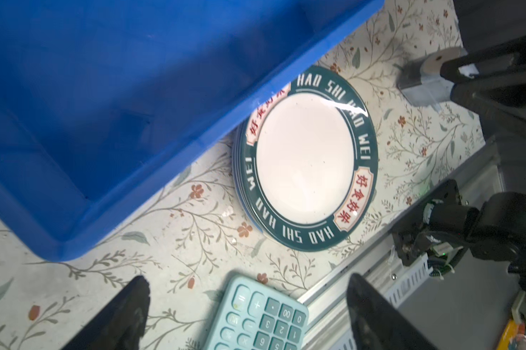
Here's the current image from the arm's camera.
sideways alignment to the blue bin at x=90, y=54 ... 13.8 cm to the left.
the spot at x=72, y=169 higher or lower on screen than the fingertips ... Higher.
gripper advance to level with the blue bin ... 17.2 cm.
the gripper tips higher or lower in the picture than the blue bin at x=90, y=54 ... Lower.
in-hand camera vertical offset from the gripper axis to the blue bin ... 6.4 cm up.
